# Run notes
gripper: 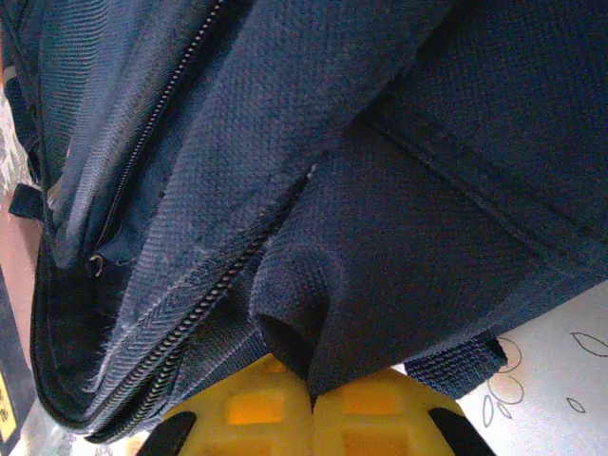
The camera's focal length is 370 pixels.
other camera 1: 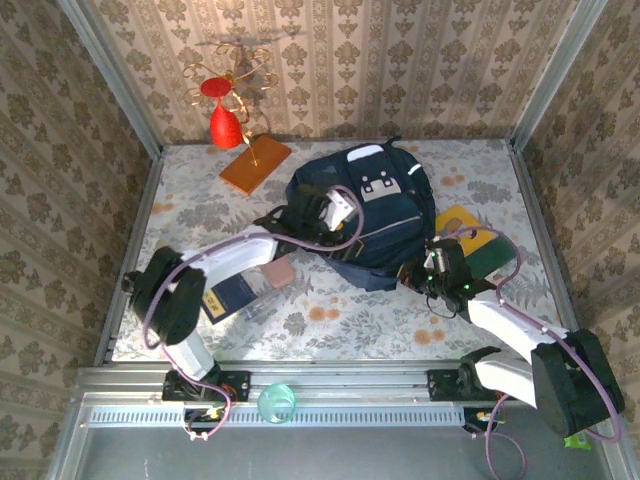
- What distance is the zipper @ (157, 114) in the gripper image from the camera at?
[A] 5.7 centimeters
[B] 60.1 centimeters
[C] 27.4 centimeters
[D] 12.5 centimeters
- D
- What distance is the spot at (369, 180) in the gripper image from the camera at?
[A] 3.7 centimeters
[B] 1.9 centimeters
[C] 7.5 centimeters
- C
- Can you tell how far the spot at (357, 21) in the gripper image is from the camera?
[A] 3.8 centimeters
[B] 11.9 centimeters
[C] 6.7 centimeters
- C
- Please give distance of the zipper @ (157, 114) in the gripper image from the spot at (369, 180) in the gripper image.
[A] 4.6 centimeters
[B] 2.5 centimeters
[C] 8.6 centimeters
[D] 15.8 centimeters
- C
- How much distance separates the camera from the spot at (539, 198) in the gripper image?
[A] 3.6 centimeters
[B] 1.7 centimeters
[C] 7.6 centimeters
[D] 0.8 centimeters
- C
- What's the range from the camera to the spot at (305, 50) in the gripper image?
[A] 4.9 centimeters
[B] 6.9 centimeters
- B
